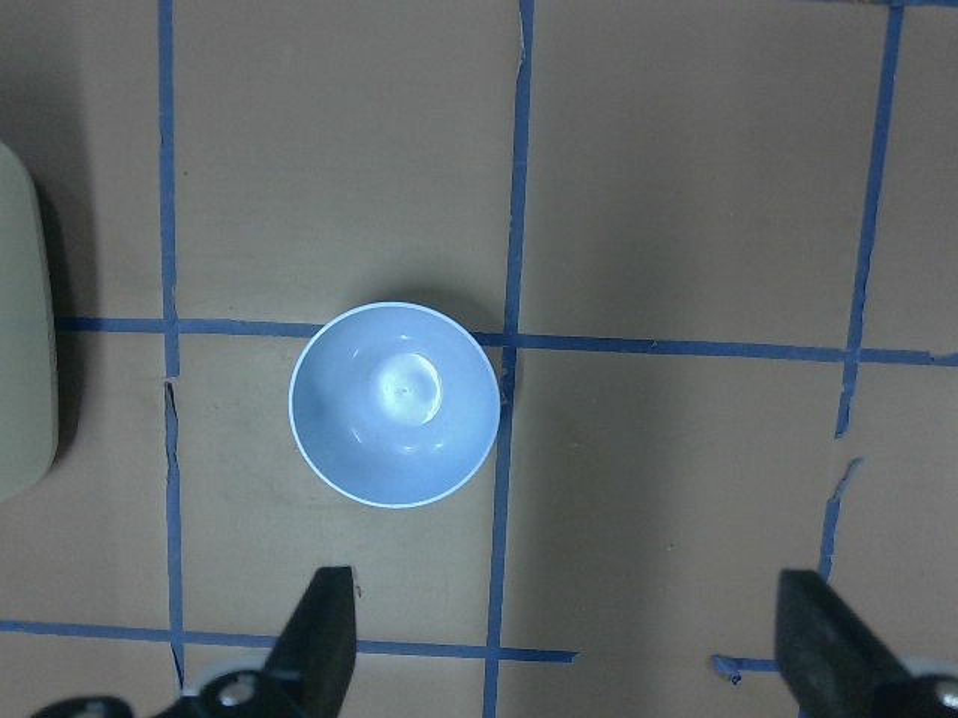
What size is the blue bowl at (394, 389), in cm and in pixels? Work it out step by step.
True size ≈ 13.4 cm
Edges: (289, 405), (499, 405)
Apparent size = 499 - 289 = 210 px
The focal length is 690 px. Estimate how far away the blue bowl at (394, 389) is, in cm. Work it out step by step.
Distance = focal length * true size / apparent size = 690 * 13.4 / 210 = 44.0 cm
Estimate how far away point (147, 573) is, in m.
0.523
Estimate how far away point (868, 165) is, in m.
0.469
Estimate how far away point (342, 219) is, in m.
0.481
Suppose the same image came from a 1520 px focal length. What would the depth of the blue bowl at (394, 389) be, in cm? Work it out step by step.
Distance = focal length * true size / apparent size = 1520 * 13.4 / 210 = 97.0 cm
